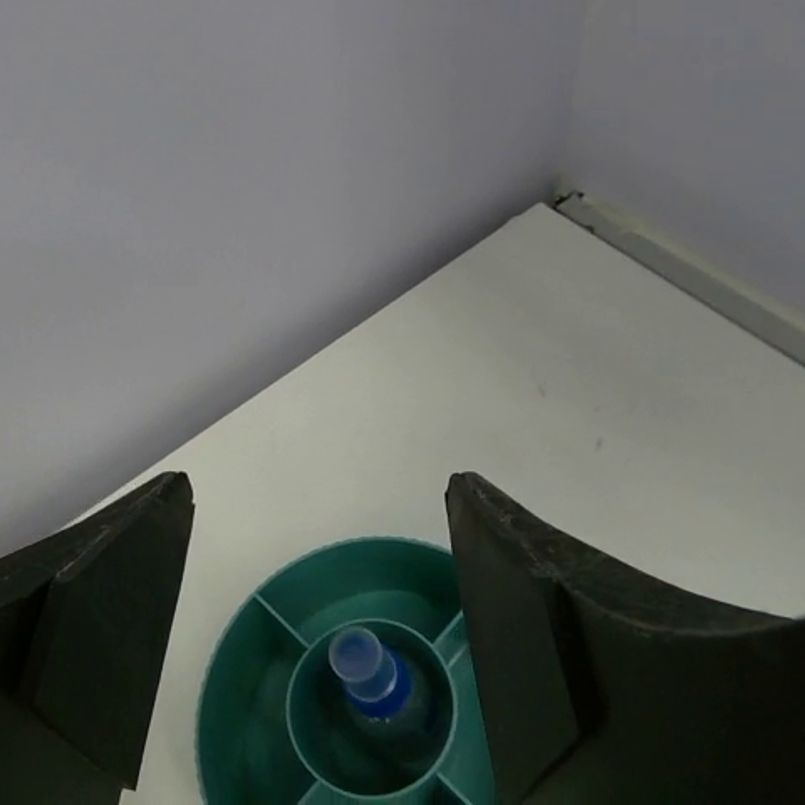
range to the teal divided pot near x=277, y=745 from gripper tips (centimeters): 20.1
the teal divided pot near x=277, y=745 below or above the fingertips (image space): below
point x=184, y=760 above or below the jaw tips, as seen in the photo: below
